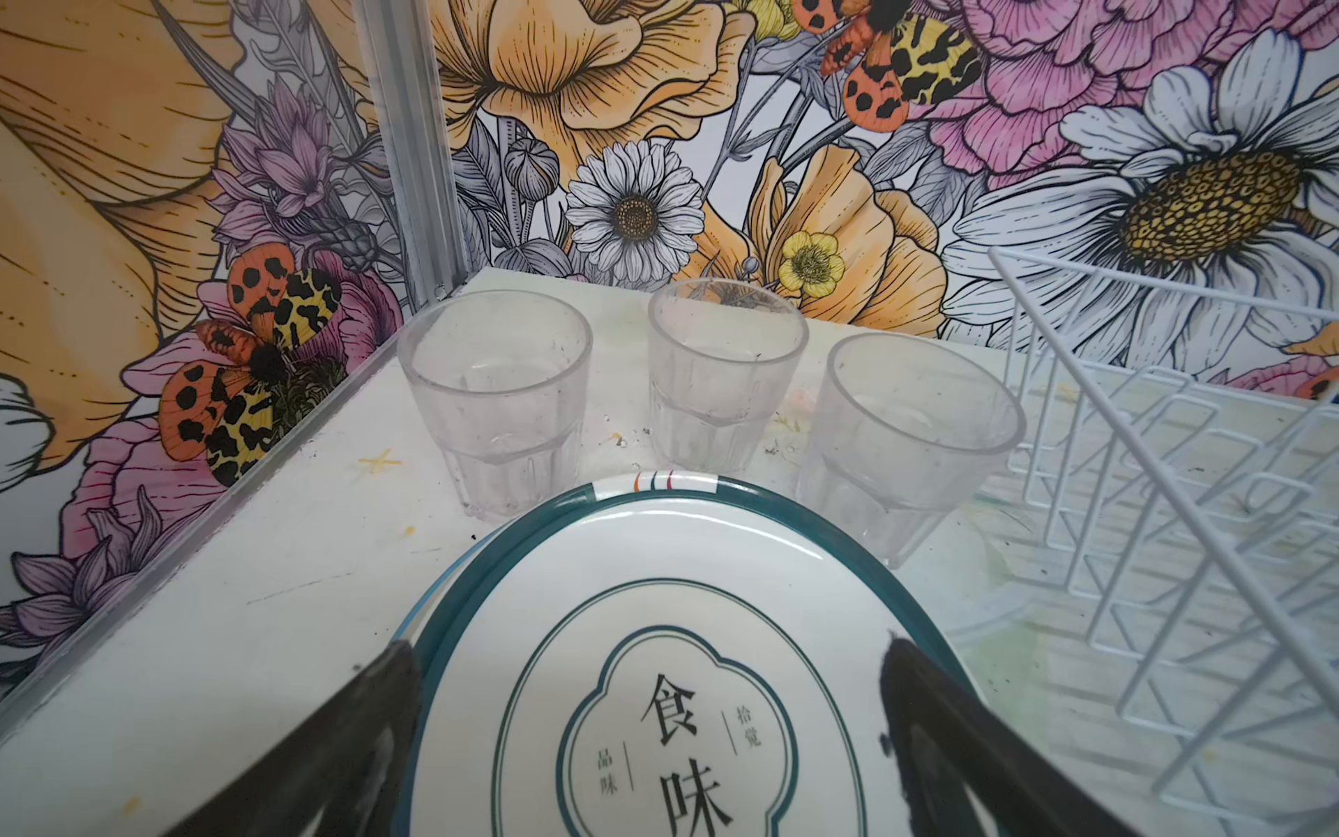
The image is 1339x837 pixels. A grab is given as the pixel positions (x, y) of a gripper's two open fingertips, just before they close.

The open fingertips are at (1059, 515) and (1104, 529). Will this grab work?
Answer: Yes

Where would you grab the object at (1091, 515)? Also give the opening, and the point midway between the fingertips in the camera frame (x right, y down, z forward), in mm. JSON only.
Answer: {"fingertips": [[1057, 514], [1105, 529]], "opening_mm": 23, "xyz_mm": [235, 61, 258]}

